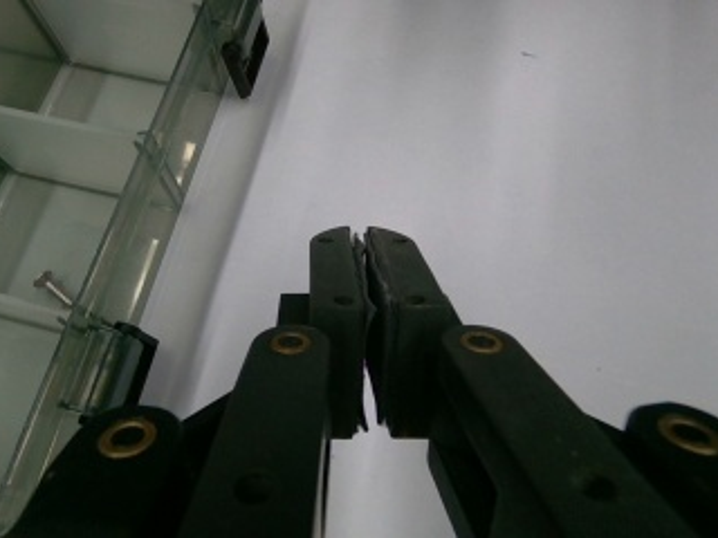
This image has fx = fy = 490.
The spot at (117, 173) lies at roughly fourteen centimetres from the camera.
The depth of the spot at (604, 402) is fifteen centimetres.
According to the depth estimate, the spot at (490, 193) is seventeen centimetres from the camera.
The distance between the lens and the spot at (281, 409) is six centimetres.
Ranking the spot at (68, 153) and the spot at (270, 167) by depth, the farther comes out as the spot at (270, 167).
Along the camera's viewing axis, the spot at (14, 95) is fifteen centimetres out.
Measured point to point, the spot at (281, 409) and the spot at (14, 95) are sixteen centimetres apart.
